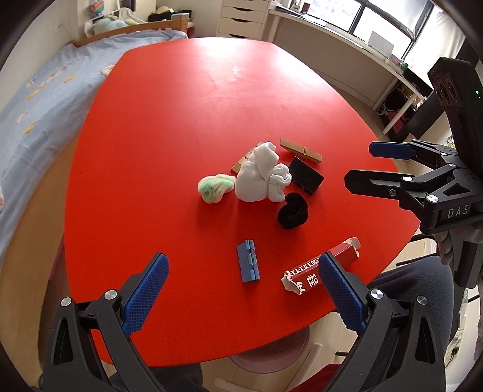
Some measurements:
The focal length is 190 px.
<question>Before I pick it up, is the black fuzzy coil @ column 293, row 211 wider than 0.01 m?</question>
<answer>Yes.</answer>
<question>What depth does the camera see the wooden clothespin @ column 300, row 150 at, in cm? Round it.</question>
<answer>Roughly 21 cm from the viewpoint.</answer>
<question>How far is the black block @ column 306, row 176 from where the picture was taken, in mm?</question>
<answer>192 mm, roughly.</answer>
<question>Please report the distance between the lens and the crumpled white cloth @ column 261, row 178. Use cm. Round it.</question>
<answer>15 cm.</answer>
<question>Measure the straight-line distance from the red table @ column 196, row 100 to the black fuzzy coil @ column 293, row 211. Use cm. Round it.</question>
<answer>Estimated: 21 cm.</answer>
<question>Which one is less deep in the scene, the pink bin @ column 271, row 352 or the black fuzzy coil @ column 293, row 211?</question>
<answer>It's the black fuzzy coil.</answer>
